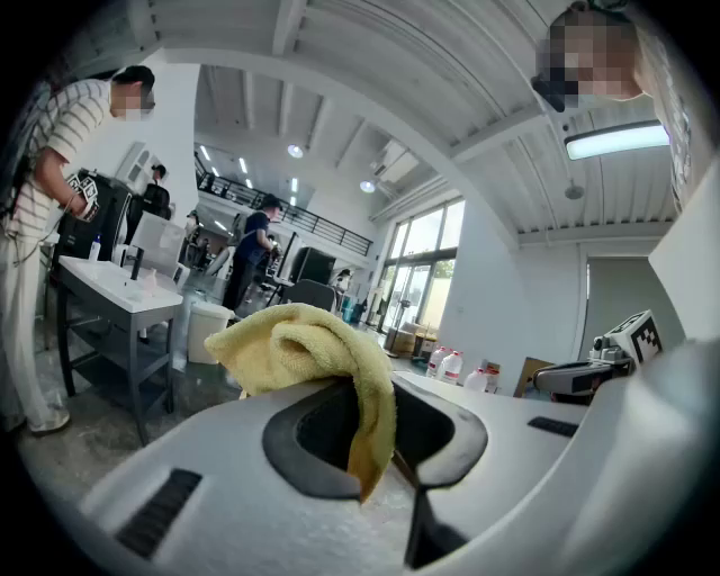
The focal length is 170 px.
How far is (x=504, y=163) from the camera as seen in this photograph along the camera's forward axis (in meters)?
1.348

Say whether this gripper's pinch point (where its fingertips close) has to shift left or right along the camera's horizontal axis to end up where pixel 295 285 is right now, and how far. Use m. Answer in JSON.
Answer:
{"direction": "left", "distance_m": 0.551}

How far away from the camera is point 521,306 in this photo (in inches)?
80.50

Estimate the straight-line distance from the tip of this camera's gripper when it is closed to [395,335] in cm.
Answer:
341.6

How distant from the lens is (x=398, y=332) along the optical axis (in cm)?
340.8

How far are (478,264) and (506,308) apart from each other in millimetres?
1037

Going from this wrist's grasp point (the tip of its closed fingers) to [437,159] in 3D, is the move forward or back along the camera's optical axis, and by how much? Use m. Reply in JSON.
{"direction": "forward", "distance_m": 1.326}

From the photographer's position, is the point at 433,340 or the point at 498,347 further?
the point at 433,340

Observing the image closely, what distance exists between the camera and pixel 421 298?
172.60 inches

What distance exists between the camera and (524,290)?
2051mm

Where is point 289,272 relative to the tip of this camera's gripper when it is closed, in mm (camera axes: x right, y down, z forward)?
(-789, -210, 1553)

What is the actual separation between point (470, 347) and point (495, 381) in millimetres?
873

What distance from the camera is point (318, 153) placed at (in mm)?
5479

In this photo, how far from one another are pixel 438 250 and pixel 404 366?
316.6cm

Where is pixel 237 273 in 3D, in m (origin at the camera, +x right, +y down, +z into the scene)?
(-1.551, -0.171, 1.785)

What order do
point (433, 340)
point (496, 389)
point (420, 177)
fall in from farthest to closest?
1. point (420, 177)
2. point (433, 340)
3. point (496, 389)

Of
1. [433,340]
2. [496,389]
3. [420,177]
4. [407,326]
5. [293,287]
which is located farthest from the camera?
[420,177]

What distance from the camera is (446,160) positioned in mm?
1402

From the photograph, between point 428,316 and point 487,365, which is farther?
point 428,316

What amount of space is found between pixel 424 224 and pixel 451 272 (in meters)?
2.204

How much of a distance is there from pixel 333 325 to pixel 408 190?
6357 millimetres

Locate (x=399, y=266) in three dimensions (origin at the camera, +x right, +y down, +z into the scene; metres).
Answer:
(1.157, -0.741, 5.655)

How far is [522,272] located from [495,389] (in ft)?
5.991

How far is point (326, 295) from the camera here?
137.0cm

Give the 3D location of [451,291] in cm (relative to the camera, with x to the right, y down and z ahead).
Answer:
(179.9, 8.3, 334.7)

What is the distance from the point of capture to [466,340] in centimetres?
271.9

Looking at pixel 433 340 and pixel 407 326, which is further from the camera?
pixel 407 326
